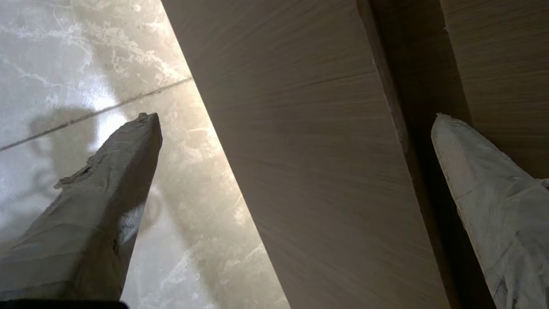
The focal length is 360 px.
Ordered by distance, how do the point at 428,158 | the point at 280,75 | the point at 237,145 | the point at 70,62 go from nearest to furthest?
the point at 428,158, the point at 280,75, the point at 237,145, the point at 70,62

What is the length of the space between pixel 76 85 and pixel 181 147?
0.536 ft

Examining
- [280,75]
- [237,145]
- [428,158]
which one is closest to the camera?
[428,158]

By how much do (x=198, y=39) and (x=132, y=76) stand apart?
0.27 meters

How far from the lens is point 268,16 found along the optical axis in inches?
6.86

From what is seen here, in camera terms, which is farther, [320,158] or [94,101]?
[94,101]

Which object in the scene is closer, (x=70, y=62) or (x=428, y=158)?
(x=428, y=158)

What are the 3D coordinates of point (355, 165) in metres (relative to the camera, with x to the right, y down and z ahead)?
(0.036, 0.005, 0.164)

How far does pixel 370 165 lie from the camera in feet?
0.51

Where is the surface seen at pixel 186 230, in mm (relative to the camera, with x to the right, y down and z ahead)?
(-135, 117, 564)

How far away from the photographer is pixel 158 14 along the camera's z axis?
1.731 feet

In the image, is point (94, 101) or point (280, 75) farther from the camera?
point (94, 101)

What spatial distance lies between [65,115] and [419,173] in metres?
0.48

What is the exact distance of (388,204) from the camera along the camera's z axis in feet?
0.51

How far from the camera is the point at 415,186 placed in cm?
13.7

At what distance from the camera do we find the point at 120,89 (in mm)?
511

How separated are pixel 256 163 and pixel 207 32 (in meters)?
0.10

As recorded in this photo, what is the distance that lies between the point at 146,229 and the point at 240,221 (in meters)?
0.15

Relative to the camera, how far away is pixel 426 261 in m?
0.15

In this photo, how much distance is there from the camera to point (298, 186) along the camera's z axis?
0.757 feet

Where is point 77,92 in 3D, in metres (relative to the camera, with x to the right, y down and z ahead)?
(-0.265, -0.083, 0.488)

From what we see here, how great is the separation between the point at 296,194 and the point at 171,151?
0.35 meters

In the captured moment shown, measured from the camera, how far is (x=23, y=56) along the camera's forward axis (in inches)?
18.06
